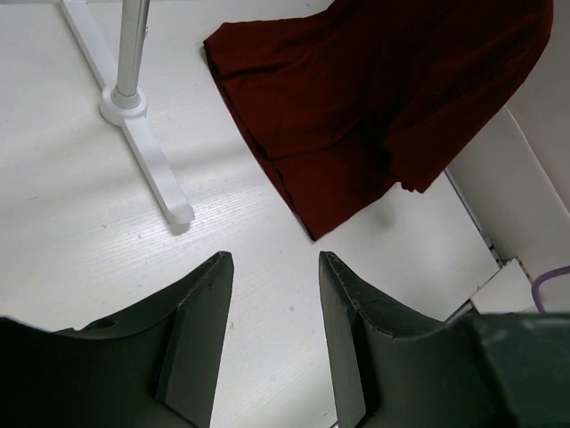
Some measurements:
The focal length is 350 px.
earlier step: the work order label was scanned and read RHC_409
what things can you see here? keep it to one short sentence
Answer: a dark red cloth, a pale metal stand or leg, a purple cable and two black gripper fingers on a whitish surface.
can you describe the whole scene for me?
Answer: the camera looks down past two black gripper fingers at a whitish, lightly grained surface. a dark red piece of fabric lies folded towards the top right, and a pale pole with a flat foot stands at the top left. on the right there's a pale panel with a purple cord near it.
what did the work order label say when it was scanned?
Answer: it said RHC_409
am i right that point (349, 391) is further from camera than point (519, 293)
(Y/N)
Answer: N.
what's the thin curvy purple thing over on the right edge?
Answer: looks like a cable or cord
